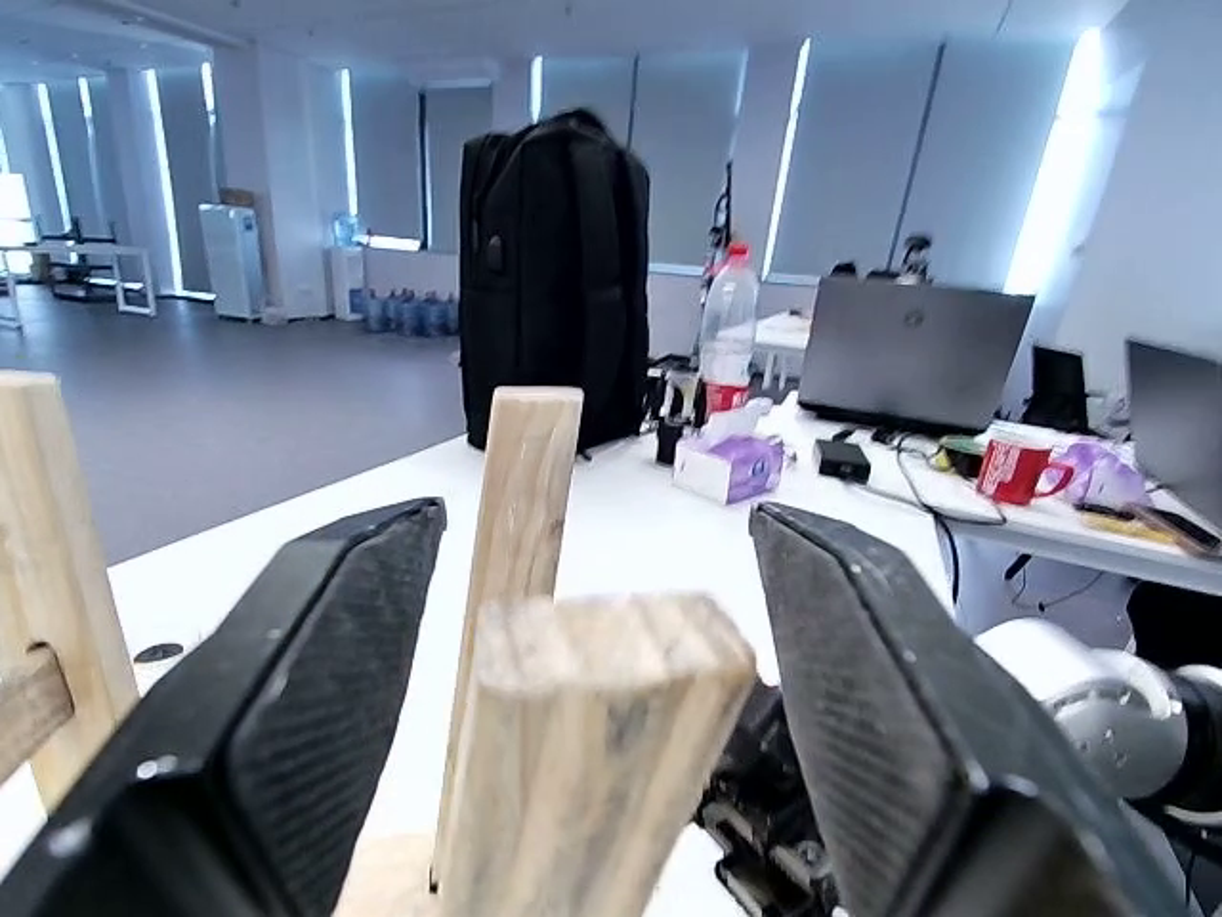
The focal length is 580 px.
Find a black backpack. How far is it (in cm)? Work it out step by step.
Location: (554, 266)
Edge pixels: (461, 278), (646, 278)
Span in the image = 646 - 461 = 185 px
Actual span ≈ 25.2 cm
Depth = focal length * actual span / span in the image = 580 * 25.2 / 185 = 79.0 cm
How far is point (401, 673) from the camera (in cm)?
8.3
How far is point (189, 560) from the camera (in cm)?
51.8
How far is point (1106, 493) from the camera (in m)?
0.869
